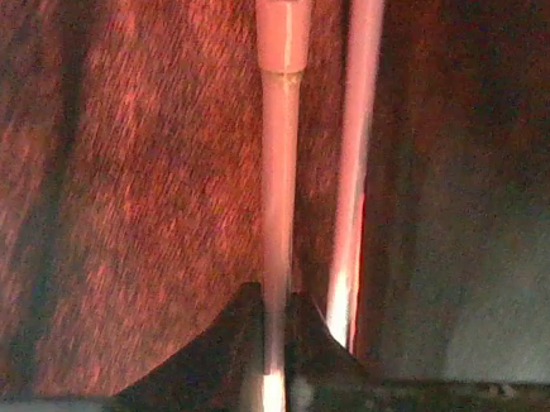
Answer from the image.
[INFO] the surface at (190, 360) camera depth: 9.1 cm
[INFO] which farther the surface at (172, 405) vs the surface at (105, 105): The surface at (105, 105)
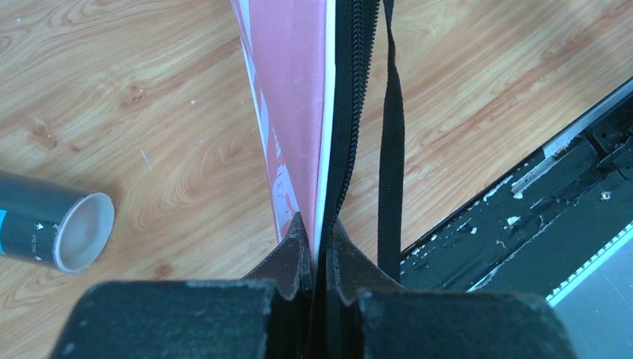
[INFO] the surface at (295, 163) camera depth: 11.4 cm
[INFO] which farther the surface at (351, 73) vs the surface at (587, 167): The surface at (587, 167)
